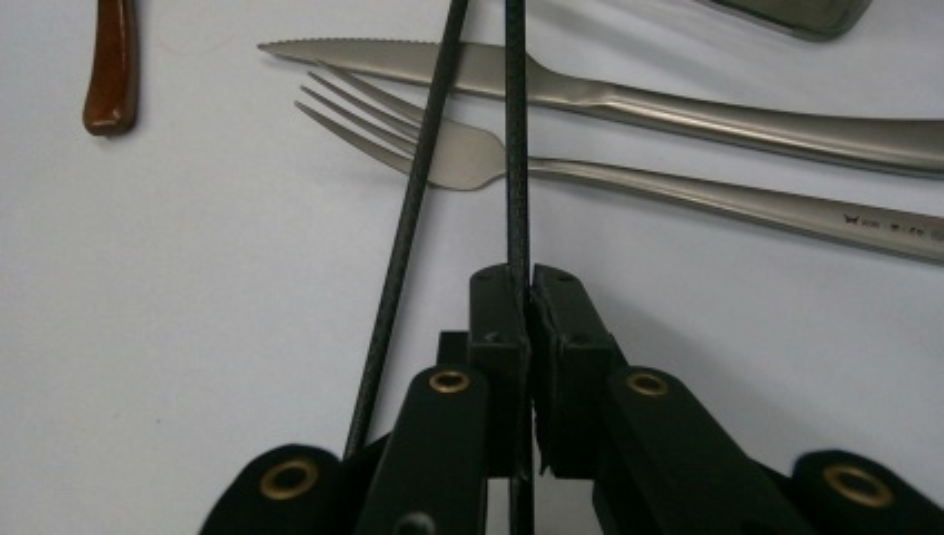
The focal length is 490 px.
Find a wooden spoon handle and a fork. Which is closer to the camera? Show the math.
Wooden spoon handle: pixel (107, 67), depth ≈ 18.0 cm
Fork: pixel (468, 152), depth ≈ 15.3 cm
Compare the depths: 15.3 < 18.0
Closer to the camera: fork
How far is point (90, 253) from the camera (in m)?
0.160
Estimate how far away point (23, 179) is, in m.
0.175
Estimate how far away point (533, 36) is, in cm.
16.6
